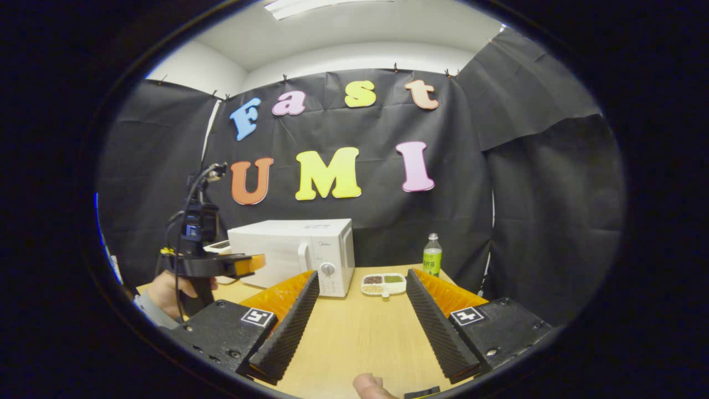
Along the viewing direction, how far away is the spot at x=374, y=133? Use cm. Just the number.
88.2
Could you tell me how far apart the spot at x=453, y=143 and the spot at x=430, y=289 really are? Use cm. Just the number.
97.4
Estimate depth: the spot at x=430, y=289. Use cm. Just the number.
11.0
At what distance from the camera does the spot at x=453, y=143 appear? Use cm. Just the number.
82.3
Is the spot at x=398, y=96 located more distant from the camera compared to the spot at x=343, y=312? Answer yes or no.
Yes
Please verify whether the lens is less than 200cm from the spot at x=349, y=76. Answer yes or no.
Yes
What's the depth to the spot at x=429, y=226? Use cm. Just the number.
82.9
Could you work out the distance between the spot at x=343, y=312 and the spot at x=429, y=226? Use cm. Just the number.
62.8
